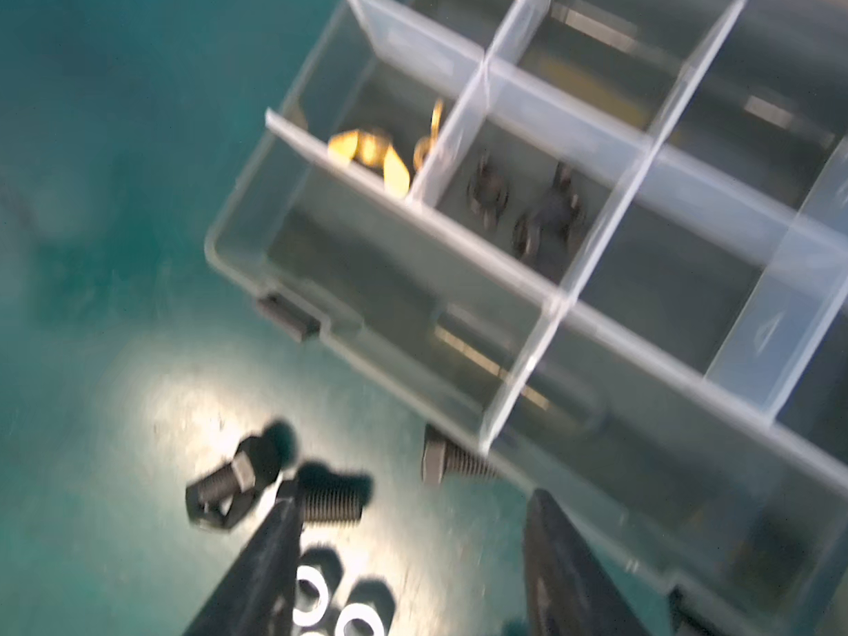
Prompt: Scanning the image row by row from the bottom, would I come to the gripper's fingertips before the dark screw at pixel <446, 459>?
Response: Yes.

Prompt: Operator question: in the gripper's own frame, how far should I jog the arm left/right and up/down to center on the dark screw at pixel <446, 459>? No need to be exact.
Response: Right by 0.02 metres; down by 0.07 metres.

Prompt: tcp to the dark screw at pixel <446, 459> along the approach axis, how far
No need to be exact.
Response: Approx. 0.09 metres.

